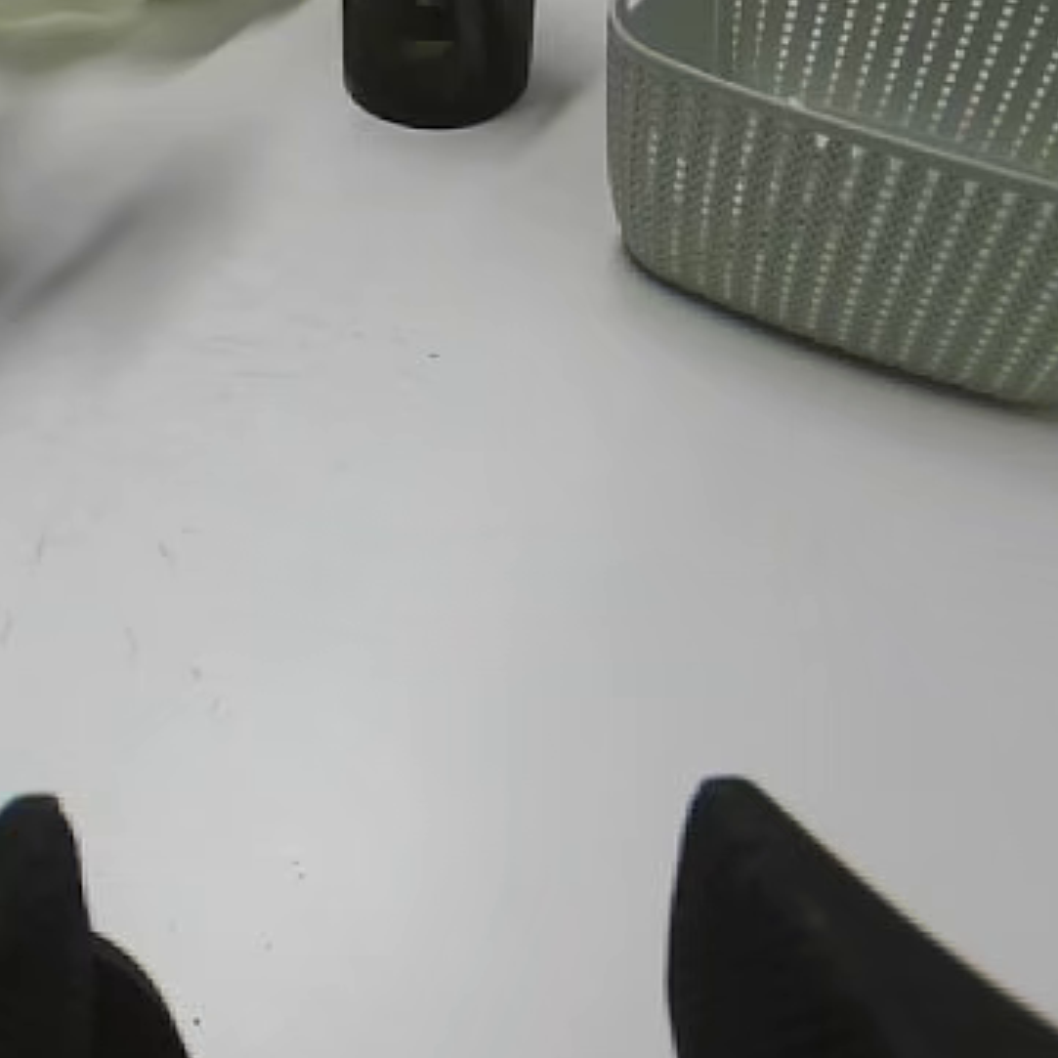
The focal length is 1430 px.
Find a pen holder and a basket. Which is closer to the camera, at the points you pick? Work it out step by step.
Pen holder: at (438, 19), depth ≈ 54.6 cm
Basket: at (951, 168), depth ≈ 41.1 cm
Depths: 41.1 < 54.6
Closer to the camera: basket
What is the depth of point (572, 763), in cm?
38.9
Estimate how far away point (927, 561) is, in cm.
43.4
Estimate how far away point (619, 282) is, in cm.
51.5
